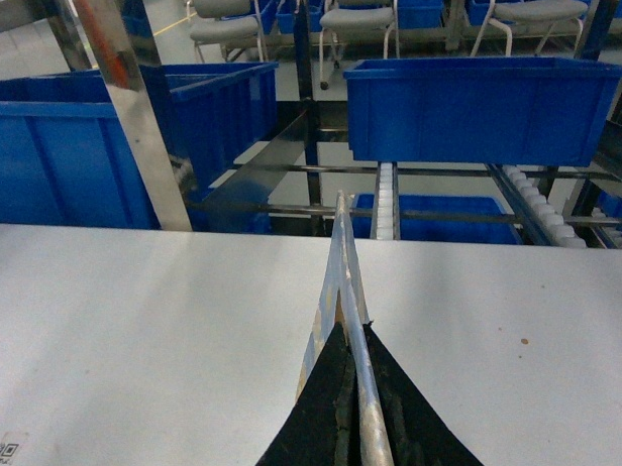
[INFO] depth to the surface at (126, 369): 0.314 metres.
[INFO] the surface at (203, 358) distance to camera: 0.317 metres.
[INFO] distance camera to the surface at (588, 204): 1.068 metres.
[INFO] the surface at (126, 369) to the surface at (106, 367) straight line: 0.018 metres.
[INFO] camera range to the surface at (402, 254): 0.390 metres.
